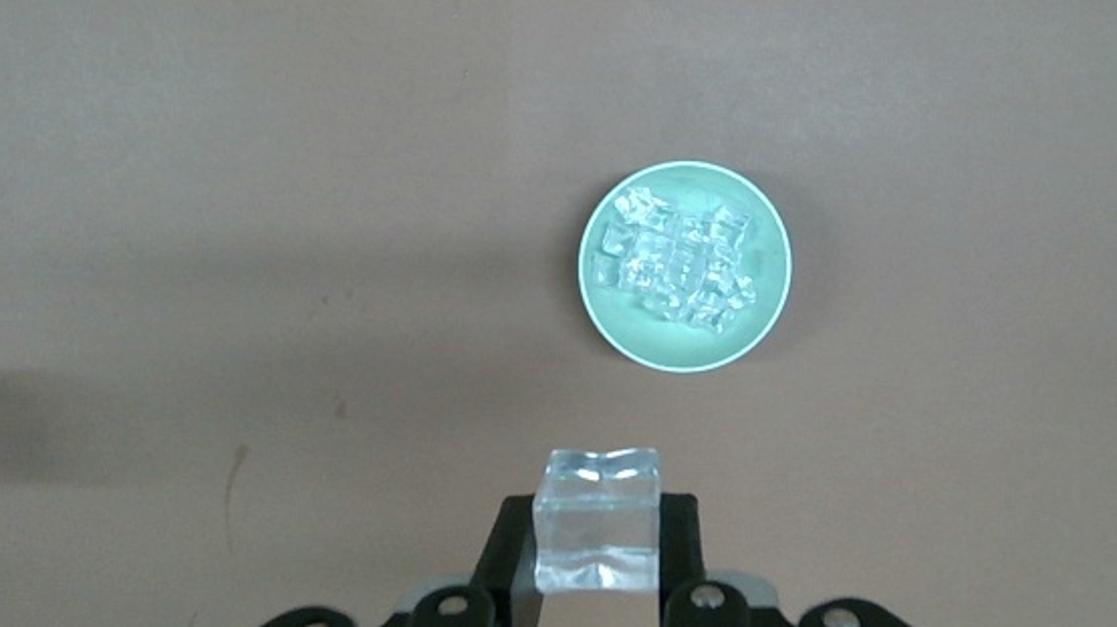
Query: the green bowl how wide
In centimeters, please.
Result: ~13.6 centimeters
